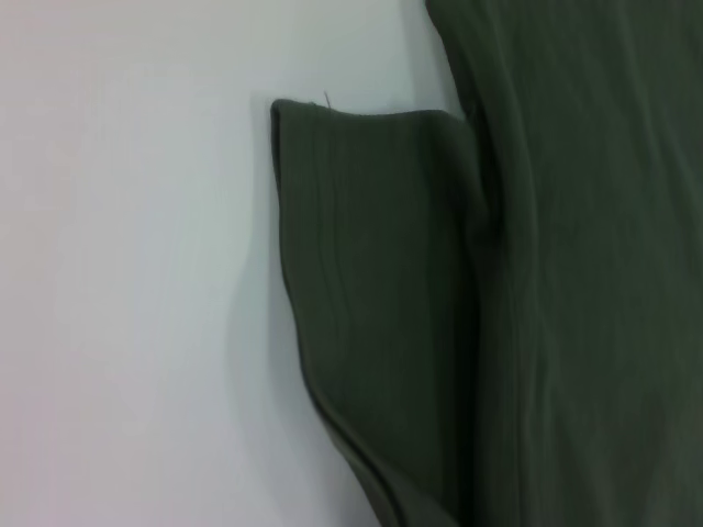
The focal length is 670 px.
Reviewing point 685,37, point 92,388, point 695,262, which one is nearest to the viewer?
point 92,388

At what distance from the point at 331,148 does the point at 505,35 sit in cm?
11.1

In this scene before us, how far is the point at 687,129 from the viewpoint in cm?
33.1

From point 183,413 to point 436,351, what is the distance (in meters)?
0.085

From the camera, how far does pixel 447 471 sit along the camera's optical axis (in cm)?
21.0

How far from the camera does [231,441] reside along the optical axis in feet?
0.589

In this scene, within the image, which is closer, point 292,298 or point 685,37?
point 292,298

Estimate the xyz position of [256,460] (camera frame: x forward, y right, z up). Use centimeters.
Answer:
(18.2, -2.4, -5.2)

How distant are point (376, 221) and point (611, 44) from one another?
18.0 centimetres

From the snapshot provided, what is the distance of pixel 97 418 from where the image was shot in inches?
6.50

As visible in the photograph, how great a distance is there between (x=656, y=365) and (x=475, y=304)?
0.292ft

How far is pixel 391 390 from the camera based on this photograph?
208 millimetres

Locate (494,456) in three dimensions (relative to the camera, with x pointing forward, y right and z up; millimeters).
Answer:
(214, 48, -60)

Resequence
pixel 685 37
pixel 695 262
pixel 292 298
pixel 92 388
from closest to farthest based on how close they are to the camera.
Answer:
1. pixel 92 388
2. pixel 292 298
3. pixel 695 262
4. pixel 685 37

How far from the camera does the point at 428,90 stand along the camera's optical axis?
10.09 inches

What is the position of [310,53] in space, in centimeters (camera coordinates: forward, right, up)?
(23.3, -1.2, 7.4)

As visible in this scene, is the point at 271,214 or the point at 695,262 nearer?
the point at 271,214

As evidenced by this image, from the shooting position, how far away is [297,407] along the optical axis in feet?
0.629

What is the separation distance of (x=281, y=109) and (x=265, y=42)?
2.7 cm

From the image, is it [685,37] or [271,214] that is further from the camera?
[685,37]

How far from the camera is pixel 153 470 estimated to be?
16.8cm

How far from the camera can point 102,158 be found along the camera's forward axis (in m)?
0.185

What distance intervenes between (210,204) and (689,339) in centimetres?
20.7
